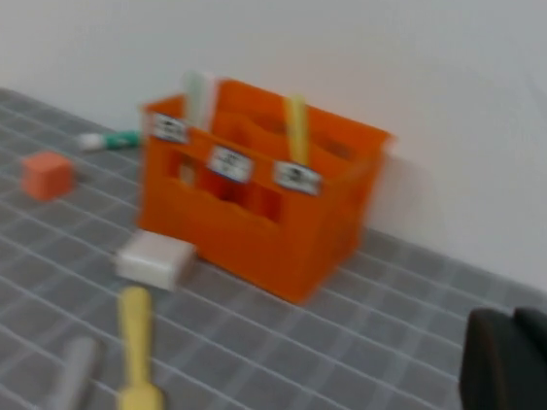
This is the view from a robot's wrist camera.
**Please work out how wide the yellow handle located at (134, 309) is.**
20 millimeters.

**How far does the yellow handle located at (134, 309) lie from the point of view of this shot?
[A] 2039 millimeters [B] 1251 millimeters [C] 767 millimeters [D] 470 millimeters**
[D]

